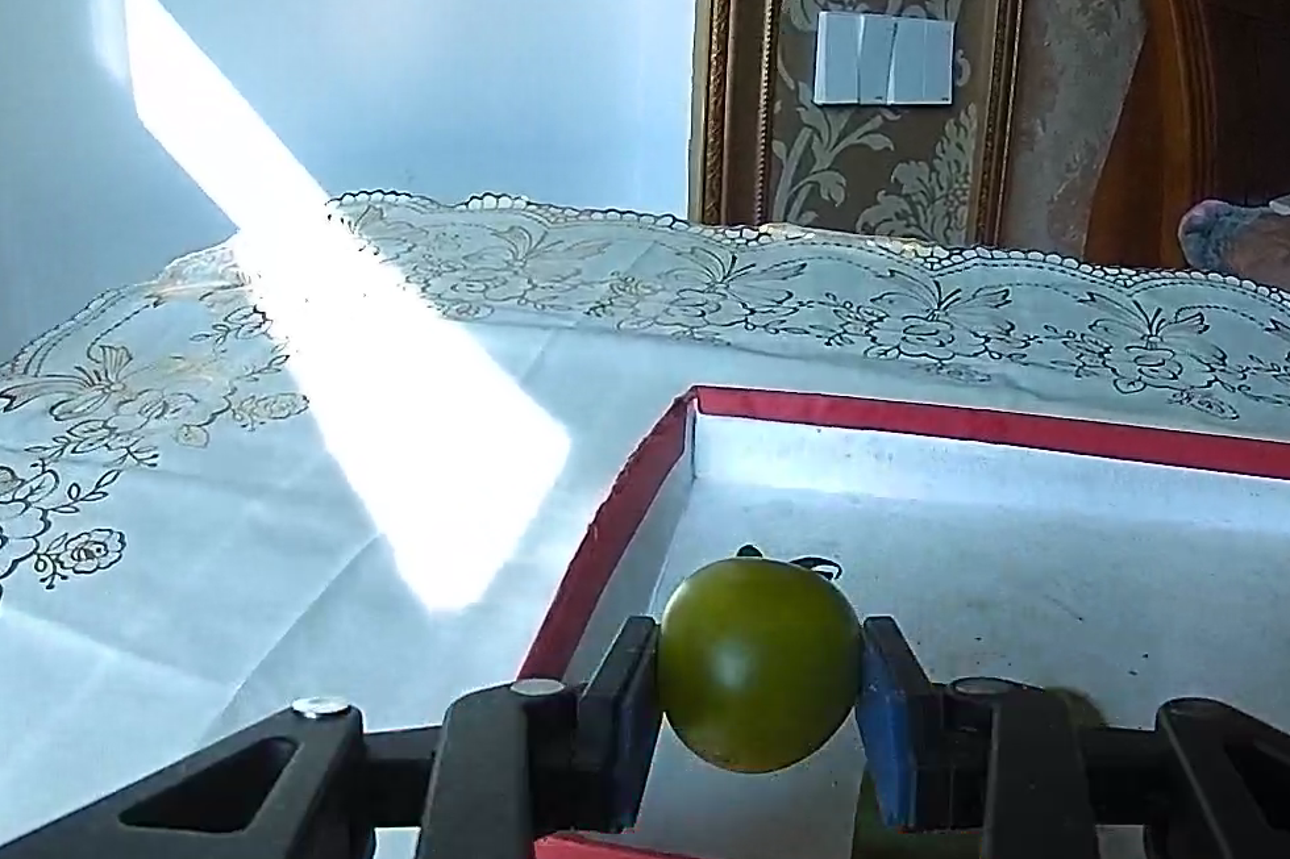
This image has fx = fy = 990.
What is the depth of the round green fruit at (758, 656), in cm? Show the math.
Actual span ≈ 3.2 cm
Edges: (749, 773), (766, 558)
Span in pixels = √((766 - 749)² + (773 - 558)²) = 216 px
Distance = focal length · actual span / span in pixels = 990 · 3.2 / 216 = 14.7 cm
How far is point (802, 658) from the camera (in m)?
0.14
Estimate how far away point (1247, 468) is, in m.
0.32
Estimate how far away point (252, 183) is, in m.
0.72
